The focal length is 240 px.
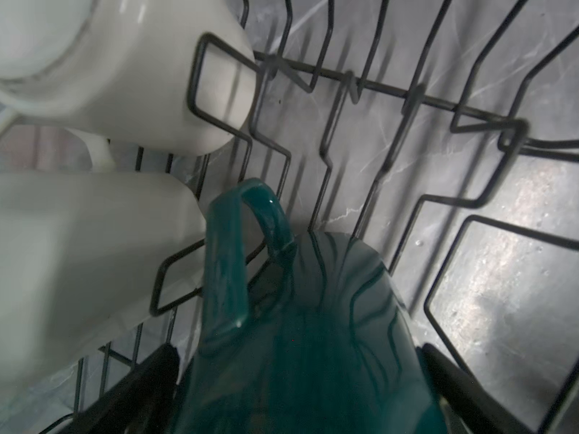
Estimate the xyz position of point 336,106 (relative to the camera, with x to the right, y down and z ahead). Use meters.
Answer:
(0.030, -0.066, 0.153)

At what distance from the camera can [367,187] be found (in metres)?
0.155

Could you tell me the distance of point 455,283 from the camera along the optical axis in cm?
15.0

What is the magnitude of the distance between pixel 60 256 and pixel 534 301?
0.795 feet

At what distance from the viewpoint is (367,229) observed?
0.159m

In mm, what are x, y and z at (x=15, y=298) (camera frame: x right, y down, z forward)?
(-93, 26, 86)

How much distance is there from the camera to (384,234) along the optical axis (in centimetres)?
15.7

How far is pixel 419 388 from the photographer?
62mm

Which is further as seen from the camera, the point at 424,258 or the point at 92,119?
the point at 424,258

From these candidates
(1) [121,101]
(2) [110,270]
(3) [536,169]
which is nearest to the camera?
(1) [121,101]

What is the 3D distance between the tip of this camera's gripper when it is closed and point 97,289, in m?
0.090

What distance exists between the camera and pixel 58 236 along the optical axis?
0.097 metres

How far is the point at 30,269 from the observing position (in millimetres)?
89

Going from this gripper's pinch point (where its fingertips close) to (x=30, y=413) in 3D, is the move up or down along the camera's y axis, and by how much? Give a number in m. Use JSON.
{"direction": "down", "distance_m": 0.145}

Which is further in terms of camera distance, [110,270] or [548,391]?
[548,391]

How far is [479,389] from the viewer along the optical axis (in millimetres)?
66

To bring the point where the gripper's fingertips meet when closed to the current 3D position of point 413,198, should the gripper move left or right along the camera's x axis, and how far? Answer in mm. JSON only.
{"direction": "right", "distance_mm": 74}

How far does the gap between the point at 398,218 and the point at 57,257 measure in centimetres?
16.8

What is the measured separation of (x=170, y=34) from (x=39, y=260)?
89mm

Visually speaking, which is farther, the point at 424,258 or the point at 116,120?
the point at 424,258

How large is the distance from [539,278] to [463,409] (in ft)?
0.412

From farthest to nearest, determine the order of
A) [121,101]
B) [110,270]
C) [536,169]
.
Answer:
1. [536,169]
2. [110,270]
3. [121,101]

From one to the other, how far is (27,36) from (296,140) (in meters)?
0.119

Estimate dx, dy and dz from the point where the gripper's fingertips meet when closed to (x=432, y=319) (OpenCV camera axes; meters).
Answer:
(0.090, 0.012, 0.061)

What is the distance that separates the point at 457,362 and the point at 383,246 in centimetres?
8.6

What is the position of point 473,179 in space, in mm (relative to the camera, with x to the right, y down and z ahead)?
(111, -21, 141)

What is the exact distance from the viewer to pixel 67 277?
9.7 cm
